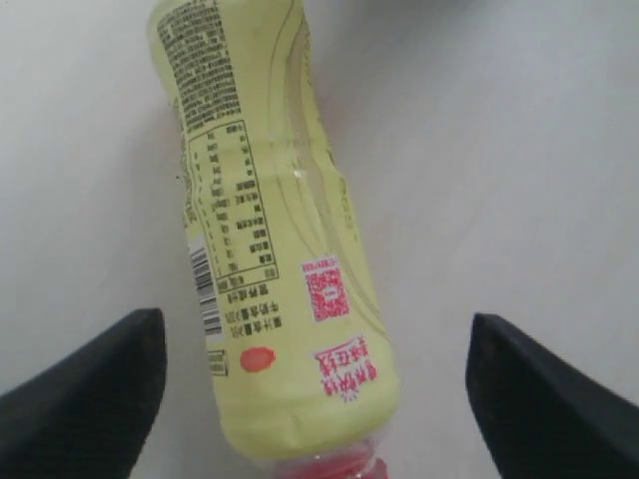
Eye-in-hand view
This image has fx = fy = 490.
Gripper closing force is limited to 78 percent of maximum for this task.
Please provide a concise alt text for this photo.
A yellow bottle with a reddish-pink cap lies on a plain pale grey surface, with dark, blurry gripper fingers at the edges.
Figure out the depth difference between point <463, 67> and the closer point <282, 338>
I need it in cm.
8.6 centimetres
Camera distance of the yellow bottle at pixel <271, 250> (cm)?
14.9 centimetres
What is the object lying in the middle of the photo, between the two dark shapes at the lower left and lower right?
It is a plastic bottle with a printed label.
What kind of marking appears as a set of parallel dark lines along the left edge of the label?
It is a black-and-white barcode.
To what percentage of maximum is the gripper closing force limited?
78 percent of maximum.
